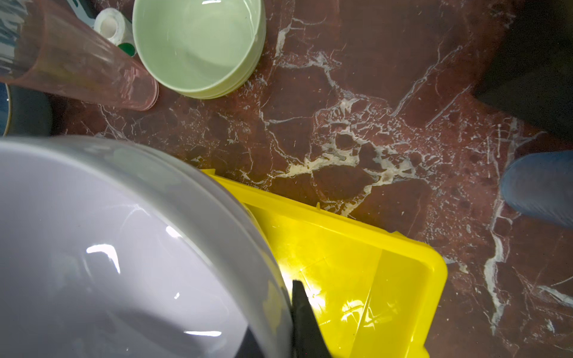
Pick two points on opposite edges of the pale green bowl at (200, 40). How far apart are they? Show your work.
Real size ~ 15.0 cm
Edges: (137, 49), (262, 49)
Apparent size = 262 - 137 = 125 px
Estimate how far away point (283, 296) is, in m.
0.07
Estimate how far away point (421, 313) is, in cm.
16.7
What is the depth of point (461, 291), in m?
0.25
